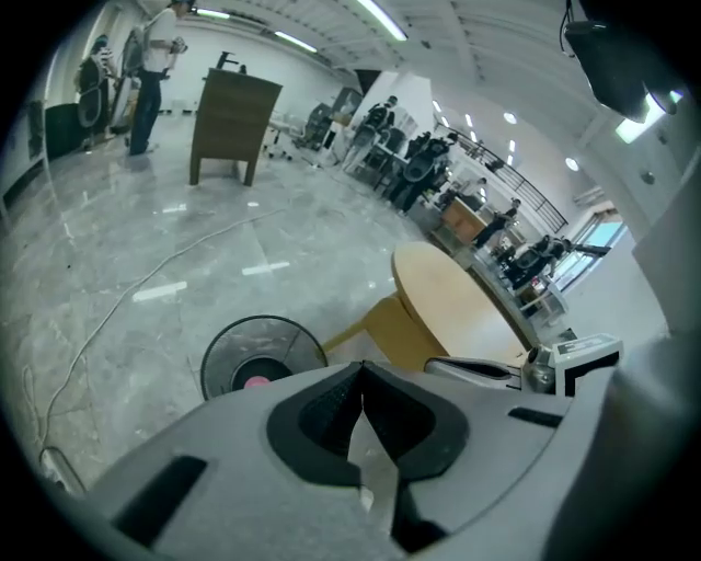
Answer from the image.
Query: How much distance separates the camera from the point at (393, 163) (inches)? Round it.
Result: That's 110 inches.
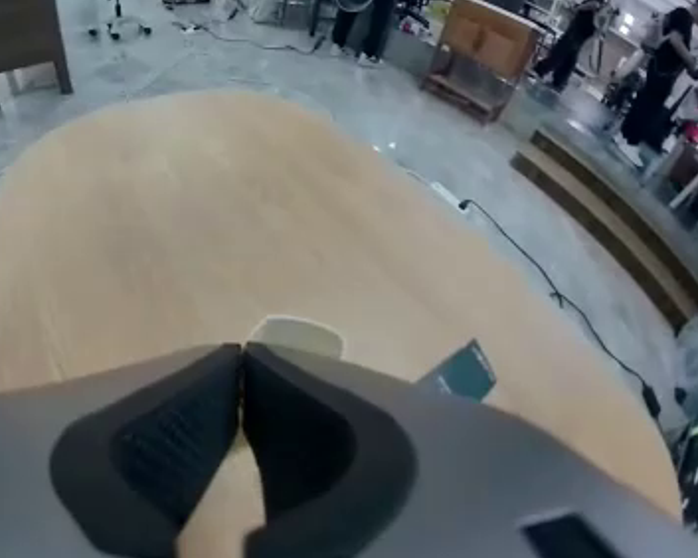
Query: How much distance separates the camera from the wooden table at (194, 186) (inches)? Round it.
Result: That's 11 inches.
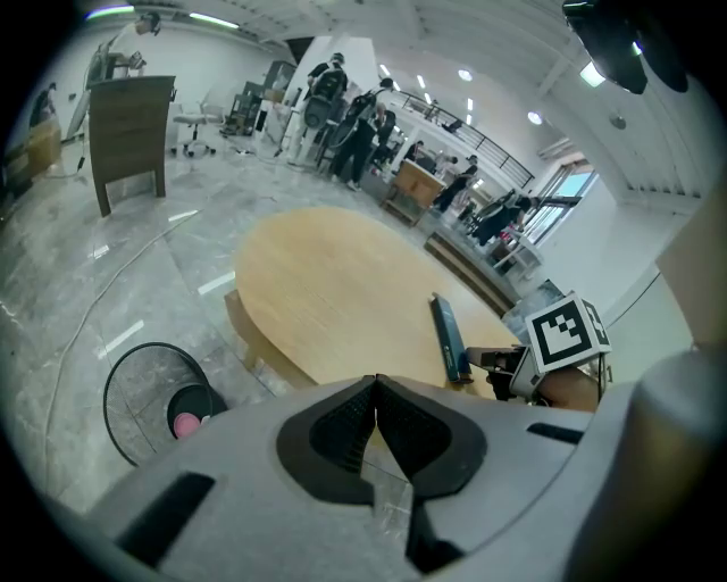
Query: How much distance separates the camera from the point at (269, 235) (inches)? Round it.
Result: That's 10 inches.
